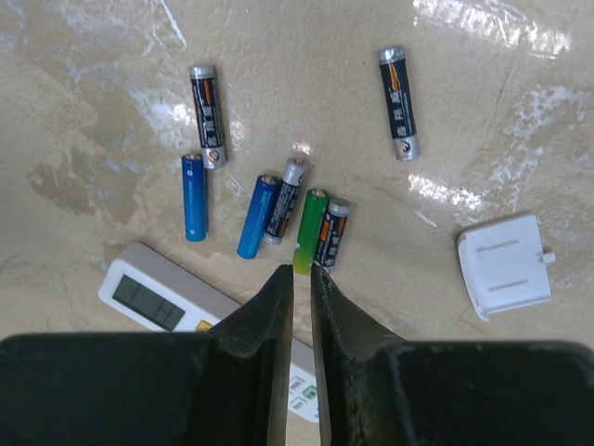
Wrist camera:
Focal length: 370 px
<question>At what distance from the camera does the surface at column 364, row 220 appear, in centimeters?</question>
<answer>17.1</answer>
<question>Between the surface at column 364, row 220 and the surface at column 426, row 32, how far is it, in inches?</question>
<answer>3.2</answer>
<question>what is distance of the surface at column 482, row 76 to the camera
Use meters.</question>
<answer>0.136</answer>
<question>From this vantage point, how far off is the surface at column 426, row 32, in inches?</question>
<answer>5.2</answer>
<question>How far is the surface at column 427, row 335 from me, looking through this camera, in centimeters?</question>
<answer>19.8</answer>
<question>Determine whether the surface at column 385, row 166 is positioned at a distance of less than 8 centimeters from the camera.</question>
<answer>no</answer>
